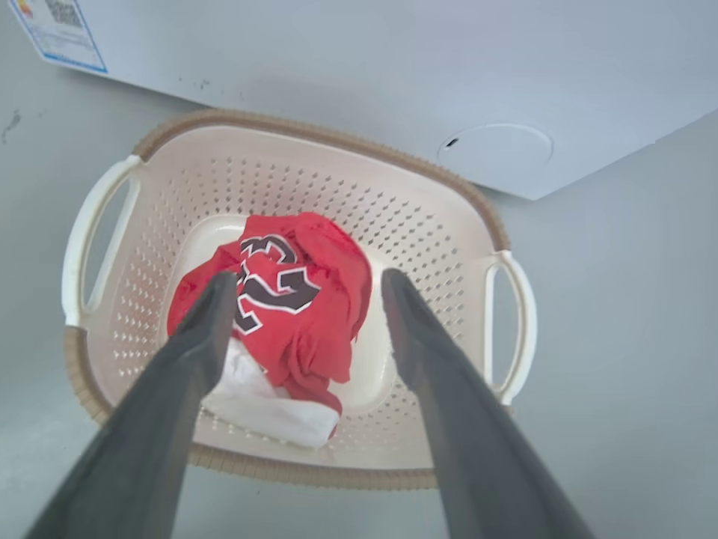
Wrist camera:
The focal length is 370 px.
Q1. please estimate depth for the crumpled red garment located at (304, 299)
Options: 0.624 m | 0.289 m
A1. 0.289 m

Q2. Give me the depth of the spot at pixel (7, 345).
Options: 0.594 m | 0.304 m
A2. 0.304 m

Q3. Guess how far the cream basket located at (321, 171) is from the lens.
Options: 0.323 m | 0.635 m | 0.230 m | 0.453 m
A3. 0.323 m

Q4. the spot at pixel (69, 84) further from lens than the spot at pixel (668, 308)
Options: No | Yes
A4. No

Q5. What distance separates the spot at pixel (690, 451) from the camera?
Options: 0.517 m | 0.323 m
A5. 0.517 m

